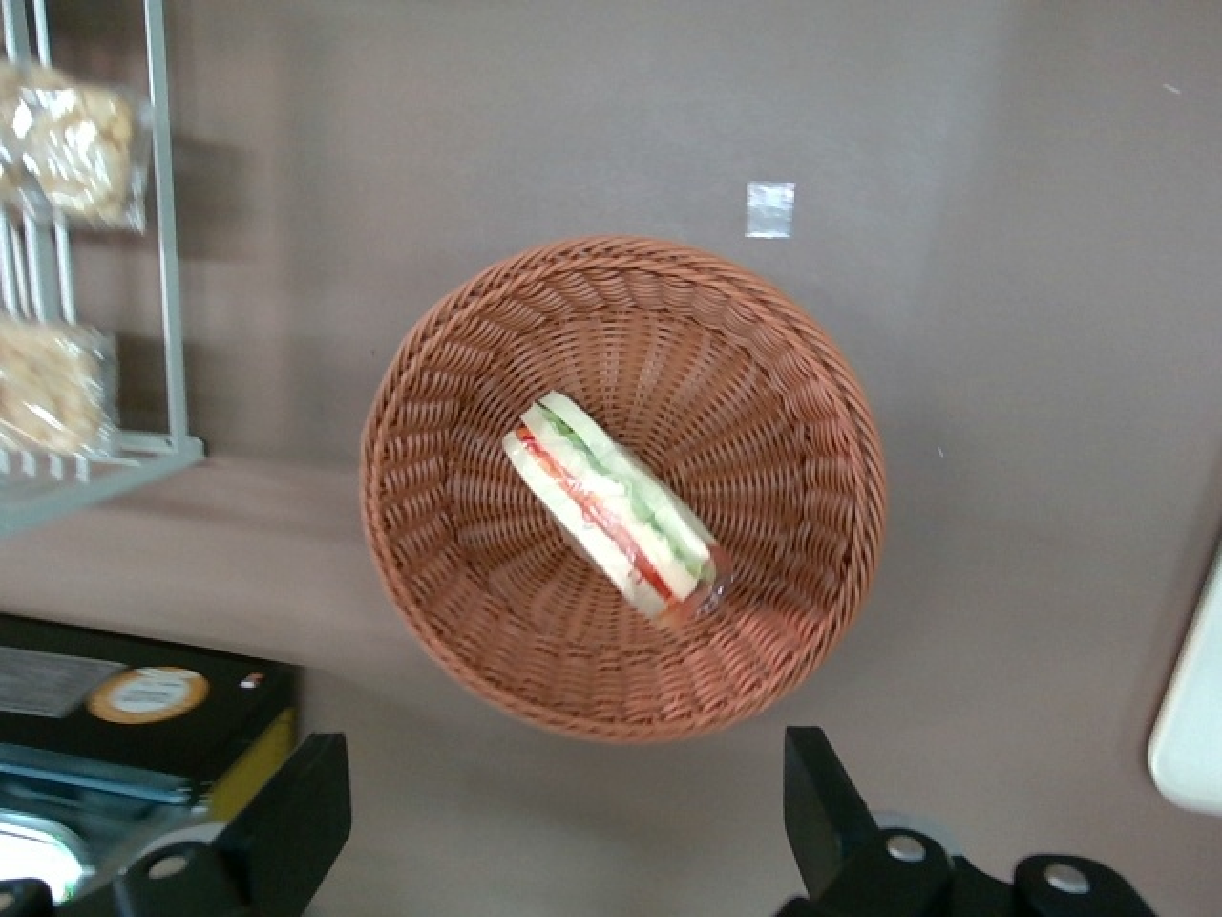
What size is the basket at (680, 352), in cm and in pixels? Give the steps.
Actual span ≈ 28.8 cm
Edge pixels: (363, 489), (883, 489)
Span in pixels = 883 - 363 = 520 px
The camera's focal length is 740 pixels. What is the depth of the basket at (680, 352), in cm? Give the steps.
Depth = focal length * actual span / span in pixels = 740 * 28.8 / 520 = 41.0 cm
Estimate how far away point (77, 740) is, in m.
0.409
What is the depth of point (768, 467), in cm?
44.1
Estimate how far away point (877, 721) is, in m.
0.489
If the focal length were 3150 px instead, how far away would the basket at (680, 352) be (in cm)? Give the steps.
Depth = focal length * actual span / span in pixels = 3150 * 28.8 / 520 = 174.5 cm
